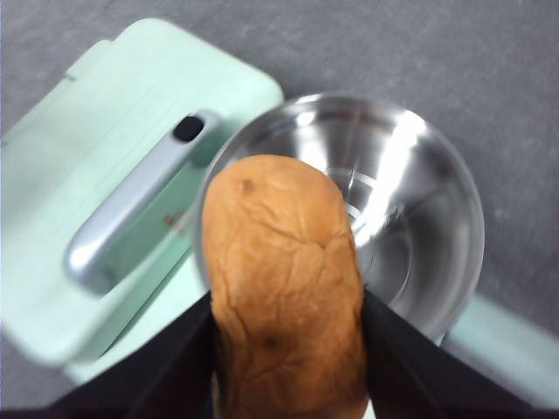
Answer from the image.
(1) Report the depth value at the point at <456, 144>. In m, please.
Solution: It's 0.381 meters away.
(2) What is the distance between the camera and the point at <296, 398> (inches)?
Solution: Roughly 4.0 inches from the viewpoint.
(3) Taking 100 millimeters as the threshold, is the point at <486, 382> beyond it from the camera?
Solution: No.
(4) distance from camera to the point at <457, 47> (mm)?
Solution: About 423 millimeters.
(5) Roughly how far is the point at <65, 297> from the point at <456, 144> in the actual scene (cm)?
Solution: It's about 35.2 centimeters.
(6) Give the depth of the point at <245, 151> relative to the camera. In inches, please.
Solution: Looks like 9.3 inches.
